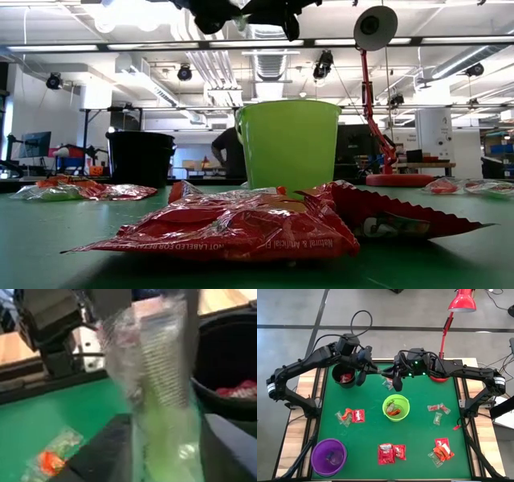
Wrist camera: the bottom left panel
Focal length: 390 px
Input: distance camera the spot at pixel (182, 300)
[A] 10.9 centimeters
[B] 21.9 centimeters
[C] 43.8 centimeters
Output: [A] 10.9 centimeters
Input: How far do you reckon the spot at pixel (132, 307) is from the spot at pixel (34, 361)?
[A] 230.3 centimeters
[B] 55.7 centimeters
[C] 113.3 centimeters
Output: [B] 55.7 centimeters
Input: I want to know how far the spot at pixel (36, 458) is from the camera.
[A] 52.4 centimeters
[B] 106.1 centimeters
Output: [A] 52.4 centimeters
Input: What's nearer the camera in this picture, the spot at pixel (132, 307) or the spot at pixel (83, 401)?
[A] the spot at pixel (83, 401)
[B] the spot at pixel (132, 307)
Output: [B] the spot at pixel (132, 307)
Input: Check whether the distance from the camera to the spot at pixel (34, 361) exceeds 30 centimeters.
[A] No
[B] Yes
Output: [B] Yes
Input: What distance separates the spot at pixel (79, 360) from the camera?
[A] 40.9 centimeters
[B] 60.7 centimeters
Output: [B] 60.7 centimeters
